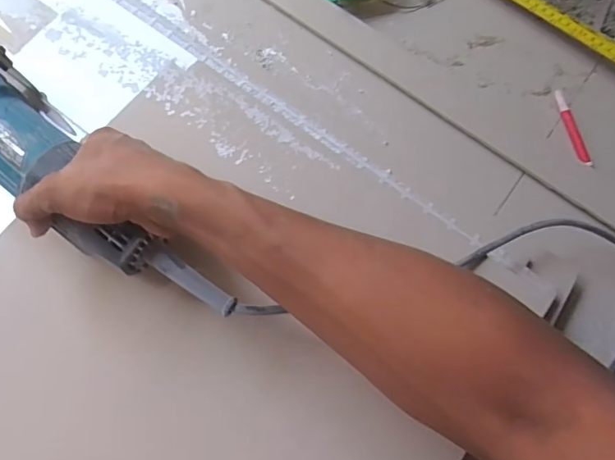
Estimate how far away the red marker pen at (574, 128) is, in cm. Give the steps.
Edge pixels: (556, 89), (587, 166)
Actual size across the view ≈ 8.8 cm
Apparent size = √((587 - 556)² + (166 - 89)²) = 83 px
Focal length ≈ 510 px
Depth = focal length · actual size / apparent size = 510 · 8.8 / 83 = 54.1 cm
